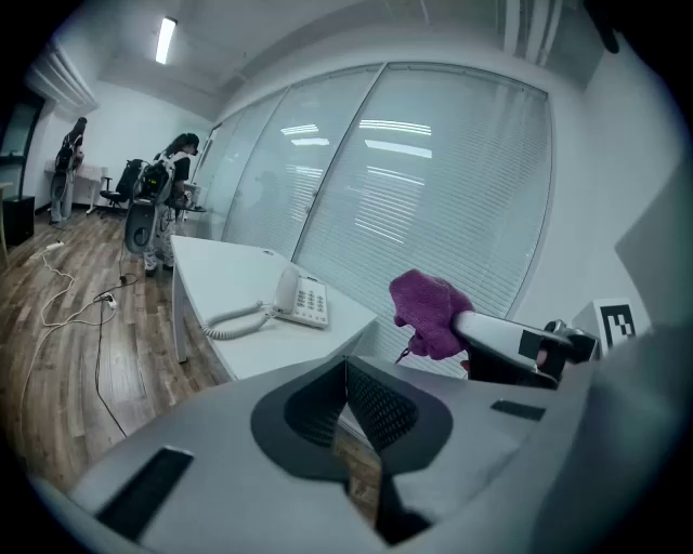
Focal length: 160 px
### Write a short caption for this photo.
Gripper view of an office with a desk phone

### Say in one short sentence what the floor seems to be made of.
The floor seems to be made of wood or wood-look planks.

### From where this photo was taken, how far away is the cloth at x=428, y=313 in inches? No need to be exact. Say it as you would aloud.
five inches

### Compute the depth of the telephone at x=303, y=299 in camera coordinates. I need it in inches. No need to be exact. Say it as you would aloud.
nineteen inches

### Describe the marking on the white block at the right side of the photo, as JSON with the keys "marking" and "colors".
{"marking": "square fiducial-style tag", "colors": ["black", "white"]}

